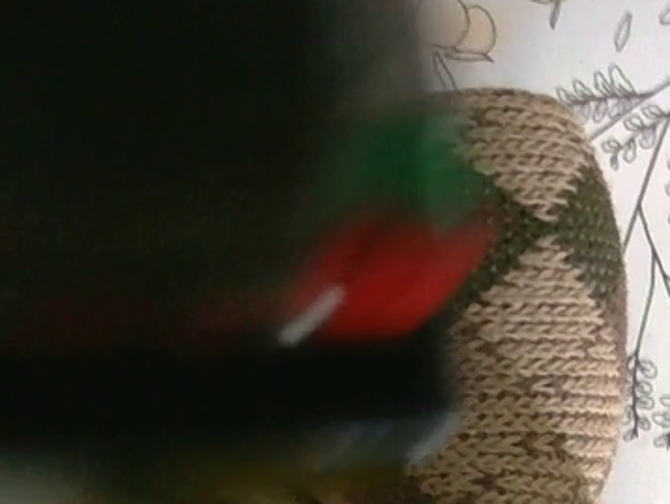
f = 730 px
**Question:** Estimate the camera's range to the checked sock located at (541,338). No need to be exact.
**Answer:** ~7 centimetres

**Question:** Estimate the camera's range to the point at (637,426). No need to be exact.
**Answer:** ~12 centimetres

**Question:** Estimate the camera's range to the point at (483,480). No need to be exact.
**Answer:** ~7 centimetres

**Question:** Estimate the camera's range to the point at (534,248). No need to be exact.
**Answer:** ~7 centimetres

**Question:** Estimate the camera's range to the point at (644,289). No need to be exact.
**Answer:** ~12 centimetres

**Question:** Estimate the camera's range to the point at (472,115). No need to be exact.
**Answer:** ~8 centimetres

